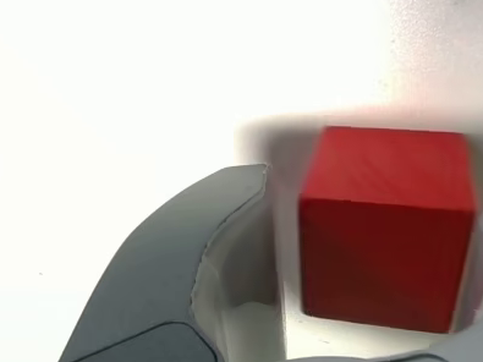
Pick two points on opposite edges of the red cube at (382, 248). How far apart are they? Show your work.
True size ~ 5.4 cm
Opposite edges: (373, 324), (397, 130)
Apparent size = sqrt((397 - 373)**2 + (324 - 130)**2) = 195 px
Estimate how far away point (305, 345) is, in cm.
20.2
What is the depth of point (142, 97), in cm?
15.1
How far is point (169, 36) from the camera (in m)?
0.137
